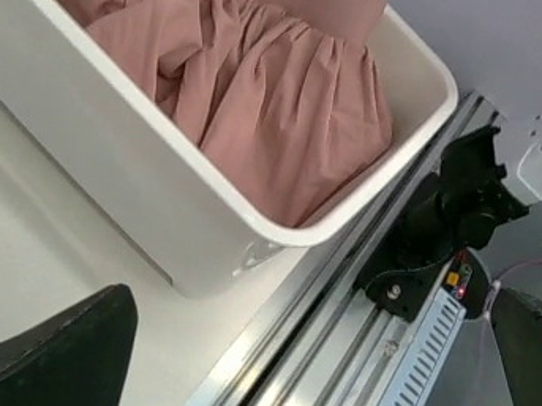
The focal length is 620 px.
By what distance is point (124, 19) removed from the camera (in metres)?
0.412

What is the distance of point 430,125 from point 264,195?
0.142 meters

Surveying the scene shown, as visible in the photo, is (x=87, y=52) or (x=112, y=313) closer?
(x=112, y=313)

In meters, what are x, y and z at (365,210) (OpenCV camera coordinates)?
(0.101, 0.009, 0.646)

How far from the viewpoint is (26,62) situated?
0.426 m

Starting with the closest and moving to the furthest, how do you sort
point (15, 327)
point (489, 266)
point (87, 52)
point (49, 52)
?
point (87, 52) < point (49, 52) < point (15, 327) < point (489, 266)

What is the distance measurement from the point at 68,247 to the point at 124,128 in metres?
0.138

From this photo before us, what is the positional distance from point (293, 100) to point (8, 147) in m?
0.225

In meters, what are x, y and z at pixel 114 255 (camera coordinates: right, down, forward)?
(-0.121, 0.041, 0.493)

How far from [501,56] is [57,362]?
2.648 ft

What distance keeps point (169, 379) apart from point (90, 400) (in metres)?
0.356

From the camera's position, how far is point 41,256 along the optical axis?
1.534ft

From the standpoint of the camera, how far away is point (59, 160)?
19.12 inches

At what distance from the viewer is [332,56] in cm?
48.0

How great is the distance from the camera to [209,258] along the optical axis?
0.428m

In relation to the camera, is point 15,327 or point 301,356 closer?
point 15,327

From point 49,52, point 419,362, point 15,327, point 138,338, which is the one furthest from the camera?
point 419,362

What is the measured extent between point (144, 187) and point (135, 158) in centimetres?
2.3

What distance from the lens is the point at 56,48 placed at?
38.4 cm

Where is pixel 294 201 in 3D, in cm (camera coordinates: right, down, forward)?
(2.0, -0.1, 49.0)

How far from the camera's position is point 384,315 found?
0.580 m

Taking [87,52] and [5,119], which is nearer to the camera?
[87,52]

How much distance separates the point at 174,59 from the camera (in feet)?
1.460
